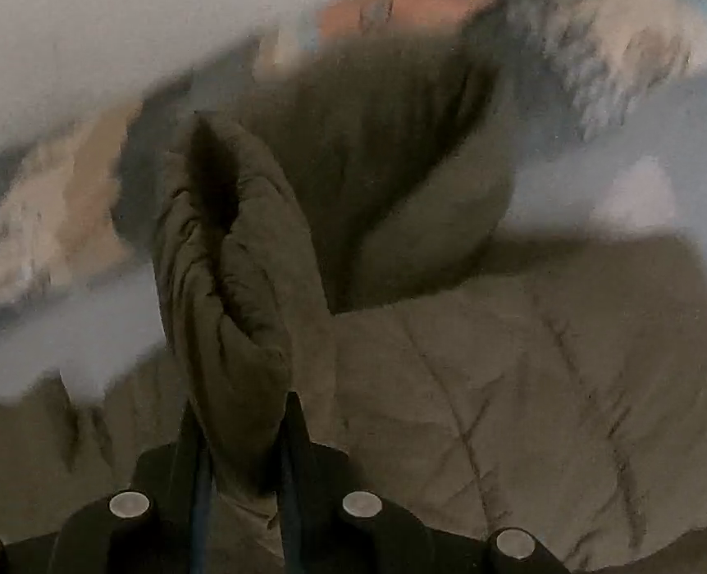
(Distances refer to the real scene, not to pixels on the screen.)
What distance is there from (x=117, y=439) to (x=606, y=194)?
1.581ft

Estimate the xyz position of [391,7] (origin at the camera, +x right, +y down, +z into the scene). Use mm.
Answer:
(60, -325, 534)

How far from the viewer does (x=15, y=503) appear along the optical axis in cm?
34.8

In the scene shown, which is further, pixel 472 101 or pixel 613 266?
pixel 613 266

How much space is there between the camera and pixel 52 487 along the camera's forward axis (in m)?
0.347

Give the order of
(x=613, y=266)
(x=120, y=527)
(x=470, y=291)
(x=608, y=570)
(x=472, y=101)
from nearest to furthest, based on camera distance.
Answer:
1. (x=120, y=527)
2. (x=608, y=570)
3. (x=472, y=101)
4. (x=613, y=266)
5. (x=470, y=291)

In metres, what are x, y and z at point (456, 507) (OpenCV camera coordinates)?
(0.064, 0.124, 0.268)

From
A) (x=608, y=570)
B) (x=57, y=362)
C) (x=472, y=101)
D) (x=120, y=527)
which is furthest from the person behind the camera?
(x=57, y=362)

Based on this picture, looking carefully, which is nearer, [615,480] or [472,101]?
[615,480]

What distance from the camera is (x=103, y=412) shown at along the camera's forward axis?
421 millimetres

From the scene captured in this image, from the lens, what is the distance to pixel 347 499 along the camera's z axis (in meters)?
0.080

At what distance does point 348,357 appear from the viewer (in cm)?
36.6

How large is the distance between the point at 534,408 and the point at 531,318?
0.234ft

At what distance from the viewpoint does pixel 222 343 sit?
9.4cm

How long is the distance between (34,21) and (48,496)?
941mm

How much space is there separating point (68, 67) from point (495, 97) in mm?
966

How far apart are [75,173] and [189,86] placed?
215 mm

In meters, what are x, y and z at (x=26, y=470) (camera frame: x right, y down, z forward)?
(-0.284, 0.172, 0.364)

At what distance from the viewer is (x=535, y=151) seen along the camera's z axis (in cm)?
45.8

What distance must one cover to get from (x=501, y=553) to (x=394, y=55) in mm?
289

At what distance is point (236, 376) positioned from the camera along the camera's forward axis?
3.67 inches

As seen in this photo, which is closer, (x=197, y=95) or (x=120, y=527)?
(x=120, y=527)

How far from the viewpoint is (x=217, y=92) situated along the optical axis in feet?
1.862
